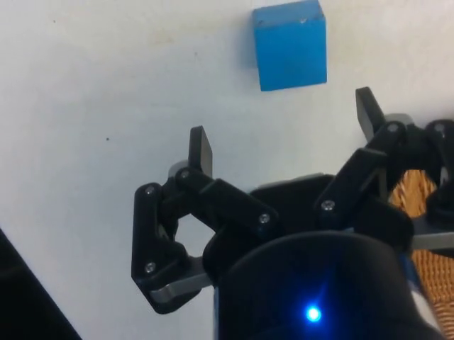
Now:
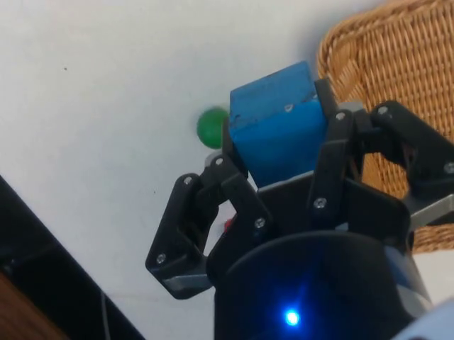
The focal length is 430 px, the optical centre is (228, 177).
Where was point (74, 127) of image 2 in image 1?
[102, 197]
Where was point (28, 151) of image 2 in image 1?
[44, 215]
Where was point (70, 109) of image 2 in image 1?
[103, 179]
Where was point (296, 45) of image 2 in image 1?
[358, 144]
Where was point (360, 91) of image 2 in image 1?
[417, 196]
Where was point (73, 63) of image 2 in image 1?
[118, 136]
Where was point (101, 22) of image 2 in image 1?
[159, 100]
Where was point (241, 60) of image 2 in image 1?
[299, 151]
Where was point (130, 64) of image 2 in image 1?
[180, 143]
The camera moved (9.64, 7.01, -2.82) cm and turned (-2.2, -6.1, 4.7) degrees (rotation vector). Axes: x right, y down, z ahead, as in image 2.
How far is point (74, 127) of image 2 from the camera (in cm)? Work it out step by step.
In image 1: (102, 197)
Lens distortion: small
With the camera's turn undone = (102, 197) rotated by (2.2, 6.1, -4.7) degrees = (152, 188)
Shift in x = 152 − 74 = 78 px
Pixels from centre = 152 − 228 = -76 px
Depth = (focal length × move right − pixels from centre × move ahead) ÷ shift = (430 × 9.64 − (-76) × (-2.82)) ÷ 78 = (4145.2 − 214.32) ÷ 78 = 3930.88 ÷ 78 = 50.4 cm
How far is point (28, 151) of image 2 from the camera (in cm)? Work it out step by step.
In image 1: (44, 215)
Lens distortion: small
With the camera's turn undone = (44, 215) rotated by (2.2, 6.1, -4.7) degrees = (99, 210)
Shift in x = 99 − 28 = 71 px
Pixels from centre = 99 − 228 = -129 px
Depth = (focal length × move right − pixels from centre × move ahead) ÷ shift = (430 × 9.64 − (-129) × (-2.82)) ÷ 71 = (4145.2 − 363.78) ÷ 71 = 3781.42 ÷ 71 = 53.3 cm
